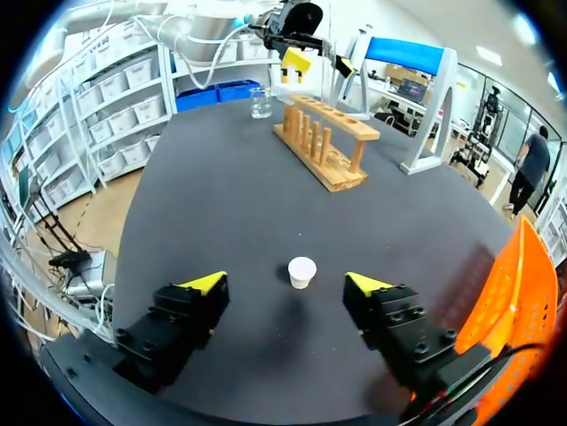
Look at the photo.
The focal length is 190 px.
(1) Looking at this photo, what's the depth of pixel (367, 227)? No need to be exact.
Solution: 21 centimeters
(2) Please tell me the depth of the stopper at (302, 270) as seen from the camera. No need to be exact.
Solution: 15 centimeters
(3) Give me the depth of pixel (133, 135). No need to be exact.
Solution: 159 centimeters
(4) Compute the depth of pixel (191, 273) in camera coordinates. No need to be exact.
Solution: 17 centimeters
(5) Where along the depth axis is pixel (173, 210), counting from the camera? No need to be exact.
Solution: 23 centimeters
(6) Checking: how far is the stopper at (302, 270) from pixel (173, 210)? No need to be exact.
Solution: 19 centimeters
(7) What depth would a depth sensor at the camera report for pixel (346, 313)? No need to be exact.
Solution: 14 centimeters
(8) What's the camera's distance to pixel (174, 249)? No need to be exact.
Solution: 19 centimeters
